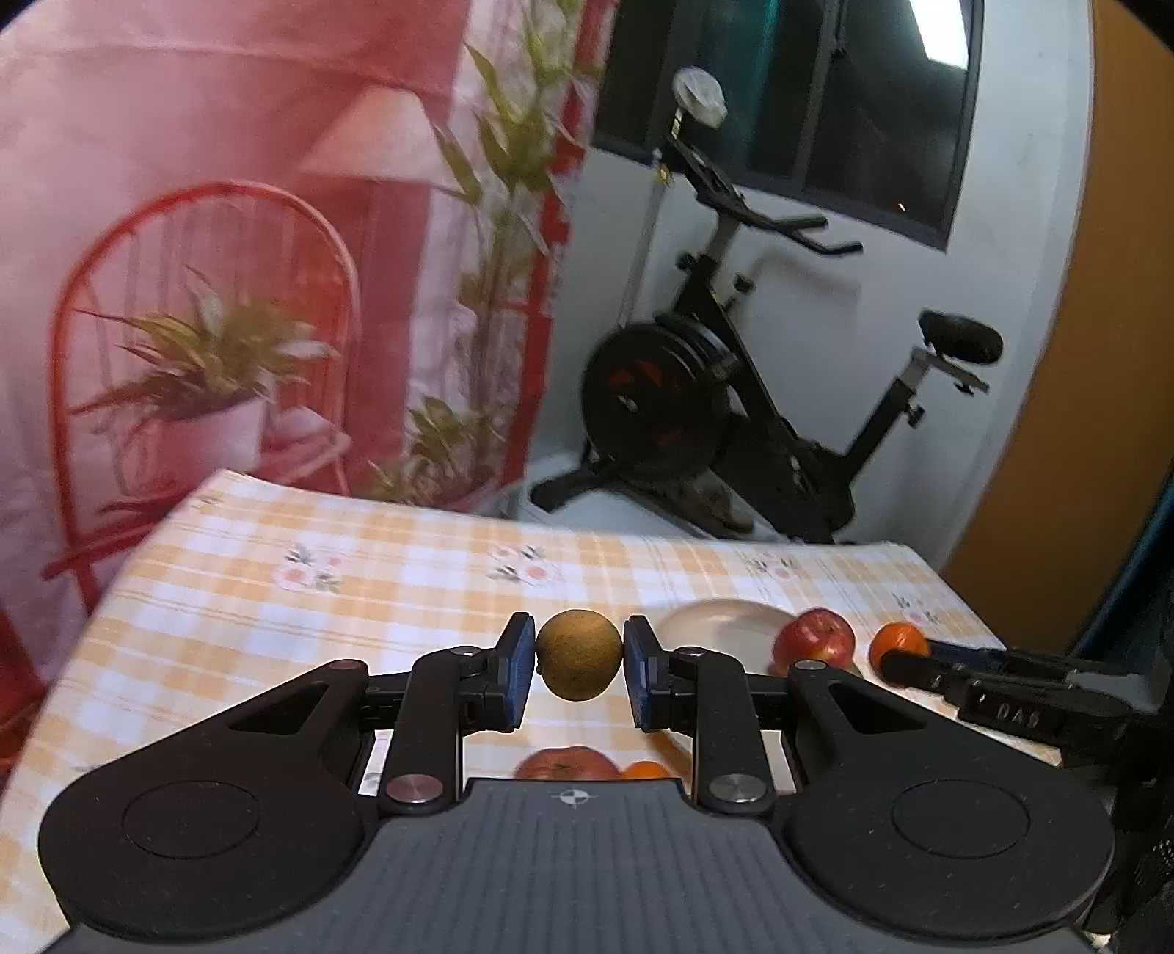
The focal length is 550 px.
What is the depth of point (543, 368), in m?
1.099
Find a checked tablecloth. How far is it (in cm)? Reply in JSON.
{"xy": [294, 624], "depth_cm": 36.9}
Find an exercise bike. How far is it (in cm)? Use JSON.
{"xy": [742, 412], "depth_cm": 139.6}
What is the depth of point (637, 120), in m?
1.536
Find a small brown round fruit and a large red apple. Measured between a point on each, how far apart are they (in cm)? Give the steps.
Small brown round fruit: at (578, 654), depth ≈ 14.6 cm
Large red apple: at (566, 764), depth ≈ 25.9 cm
Gap across the image ≈ 9.5 cm
Depth gap = 25.9 - 14.6 = 11.3 cm
Total distance = √(gap across the image² + depth gap²) = √(9.5² + 11.3²) = 14.8 cm
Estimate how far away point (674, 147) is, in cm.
114.1
